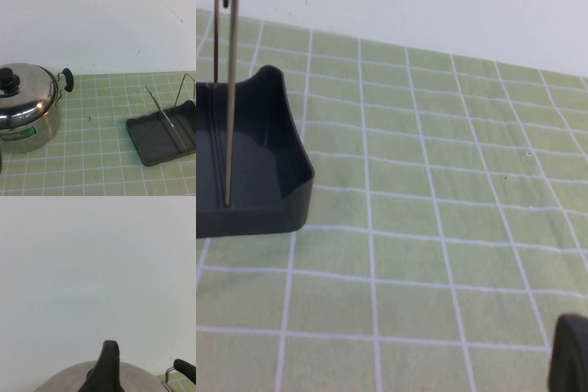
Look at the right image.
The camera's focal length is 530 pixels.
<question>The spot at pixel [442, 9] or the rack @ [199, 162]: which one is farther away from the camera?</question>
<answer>The spot at pixel [442, 9].</answer>
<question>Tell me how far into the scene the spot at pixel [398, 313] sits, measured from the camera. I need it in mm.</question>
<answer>~304 millimeters.</answer>
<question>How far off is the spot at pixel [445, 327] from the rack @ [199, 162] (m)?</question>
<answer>~0.198 meters.</answer>
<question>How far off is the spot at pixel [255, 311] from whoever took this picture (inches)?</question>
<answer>~11.2 inches.</answer>
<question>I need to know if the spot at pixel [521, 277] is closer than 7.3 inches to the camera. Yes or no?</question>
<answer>No.</answer>
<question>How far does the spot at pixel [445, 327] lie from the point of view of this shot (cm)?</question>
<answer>~30.4 centimeters.</answer>
